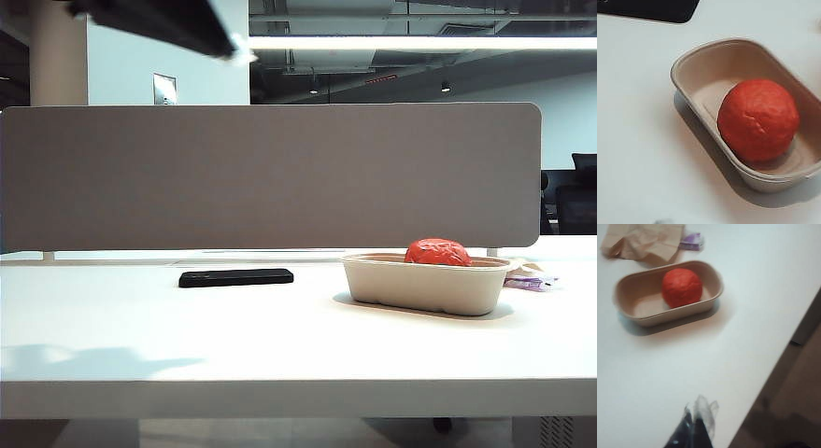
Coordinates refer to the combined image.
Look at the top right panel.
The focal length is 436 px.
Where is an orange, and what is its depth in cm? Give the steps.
Location: (759, 118)
Edges: (729, 91), (788, 149)
Size in pixels = √((788 − 729)² + (149 − 91)²) = 83 px
Real size ≈ 7.4 cm
Depth = focal length × real size ÷ size in pixels = 436 × 7.4 ÷ 83 = 38.9 cm
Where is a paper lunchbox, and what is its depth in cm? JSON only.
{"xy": [694, 65], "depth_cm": 47.7}
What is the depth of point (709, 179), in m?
0.411
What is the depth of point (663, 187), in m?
0.406
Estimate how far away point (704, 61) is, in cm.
48.3
